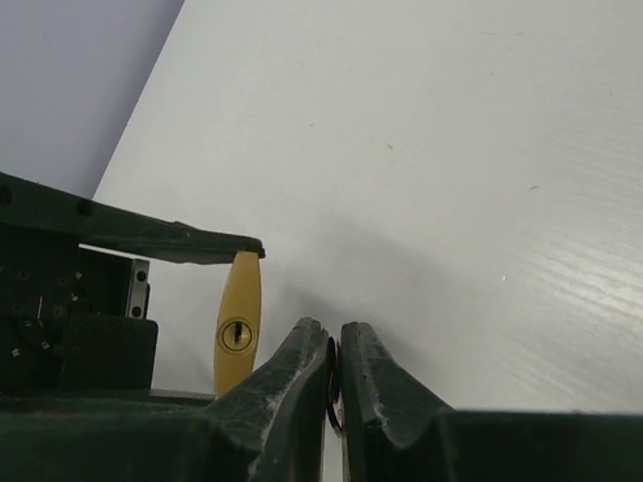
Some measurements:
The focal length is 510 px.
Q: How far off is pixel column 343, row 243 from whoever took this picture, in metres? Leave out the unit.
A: 0.329
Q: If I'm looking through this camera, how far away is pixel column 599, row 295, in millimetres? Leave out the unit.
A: 206
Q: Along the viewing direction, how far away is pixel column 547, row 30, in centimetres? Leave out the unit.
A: 26.9
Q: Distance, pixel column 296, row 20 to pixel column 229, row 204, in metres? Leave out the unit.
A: 0.178
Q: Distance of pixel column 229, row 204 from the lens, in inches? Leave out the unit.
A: 17.6
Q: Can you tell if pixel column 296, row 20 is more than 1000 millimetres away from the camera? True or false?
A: false
